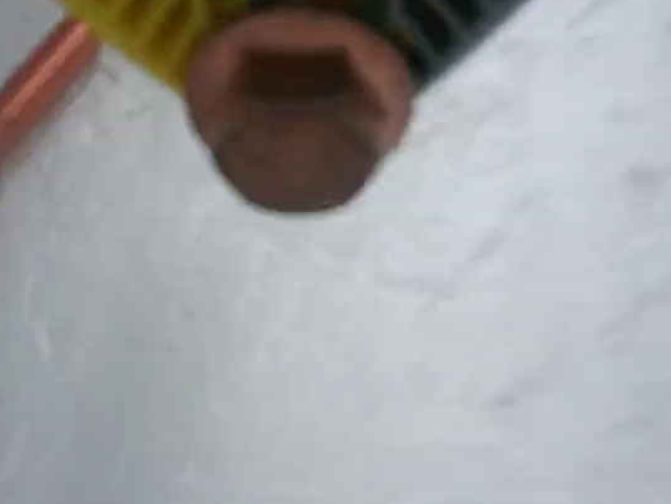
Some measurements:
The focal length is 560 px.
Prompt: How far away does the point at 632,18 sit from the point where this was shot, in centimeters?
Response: 22.0 cm.

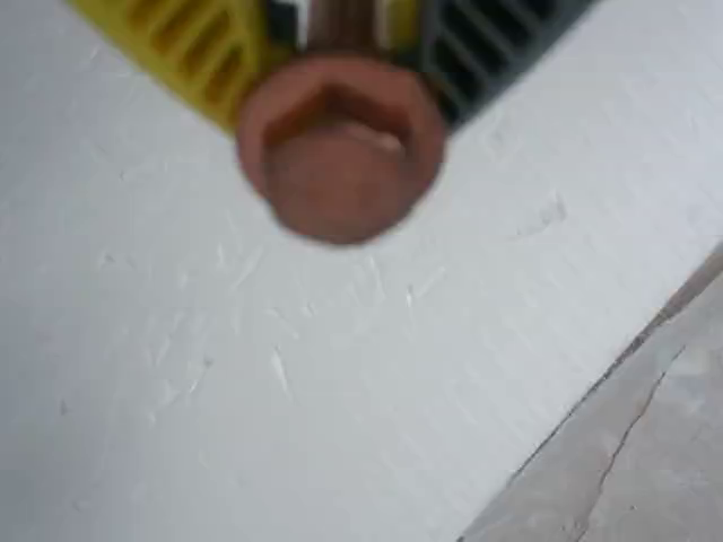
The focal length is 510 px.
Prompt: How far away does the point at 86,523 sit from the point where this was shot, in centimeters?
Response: 28.4 cm.

